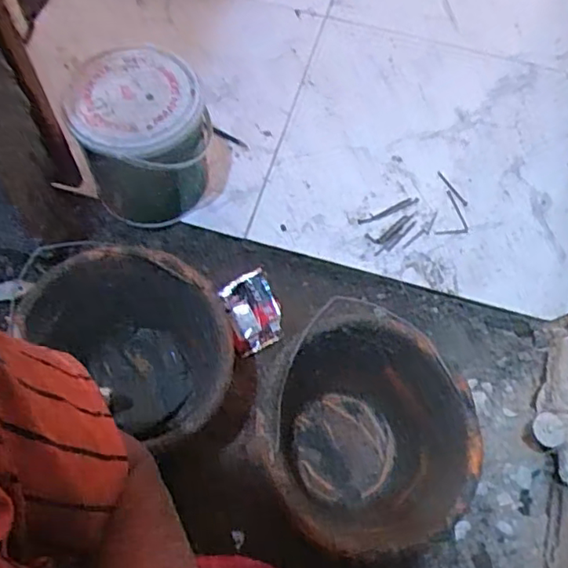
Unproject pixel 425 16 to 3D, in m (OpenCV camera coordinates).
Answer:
(0.270, -0.511, 1.131)

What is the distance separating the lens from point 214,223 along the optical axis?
0.91m

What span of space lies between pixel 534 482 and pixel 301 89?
0.71m

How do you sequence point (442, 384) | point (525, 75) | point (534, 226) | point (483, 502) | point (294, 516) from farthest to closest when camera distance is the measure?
1. point (525, 75)
2. point (534, 226)
3. point (483, 502)
4. point (442, 384)
5. point (294, 516)

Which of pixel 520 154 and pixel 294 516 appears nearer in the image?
pixel 294 516

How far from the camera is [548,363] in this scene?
2.759ft

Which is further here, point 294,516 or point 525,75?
point 525,75

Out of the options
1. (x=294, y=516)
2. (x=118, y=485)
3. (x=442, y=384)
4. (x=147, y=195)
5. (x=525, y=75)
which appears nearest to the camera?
(x=118, y=485)

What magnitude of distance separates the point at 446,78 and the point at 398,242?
14.12 inches

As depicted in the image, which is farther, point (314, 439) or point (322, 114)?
point (322, 114)

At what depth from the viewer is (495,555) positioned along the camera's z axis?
2.466ft

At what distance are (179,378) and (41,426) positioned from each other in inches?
21.63

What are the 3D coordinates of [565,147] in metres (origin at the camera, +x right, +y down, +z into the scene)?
(0.469, -0.228, 0.988)

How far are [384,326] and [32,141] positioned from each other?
0.47 metres

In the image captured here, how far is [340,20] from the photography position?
1.11 metres

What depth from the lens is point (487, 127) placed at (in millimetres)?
1009

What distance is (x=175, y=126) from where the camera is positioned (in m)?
0.73

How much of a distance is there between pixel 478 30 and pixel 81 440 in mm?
1089

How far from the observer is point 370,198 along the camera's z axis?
0.94m

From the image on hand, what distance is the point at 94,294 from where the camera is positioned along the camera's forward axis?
2.564ft

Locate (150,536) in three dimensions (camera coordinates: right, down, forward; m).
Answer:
(-0.084, 0.158, 0.371)

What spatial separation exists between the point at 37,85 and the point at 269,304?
41.5 cm

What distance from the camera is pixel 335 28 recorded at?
43.85 inches
